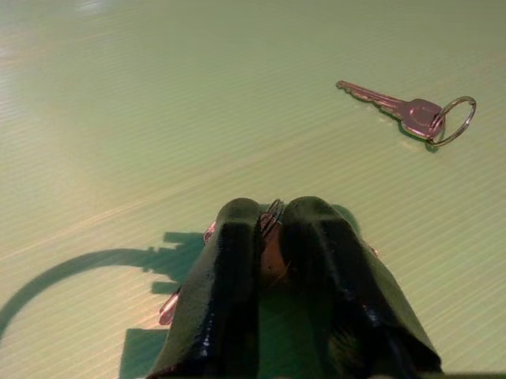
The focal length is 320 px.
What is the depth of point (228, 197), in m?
0.121
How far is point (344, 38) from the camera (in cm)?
17.1
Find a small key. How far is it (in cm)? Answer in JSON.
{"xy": [417, 114], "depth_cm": 14.3}
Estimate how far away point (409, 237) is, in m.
0.116
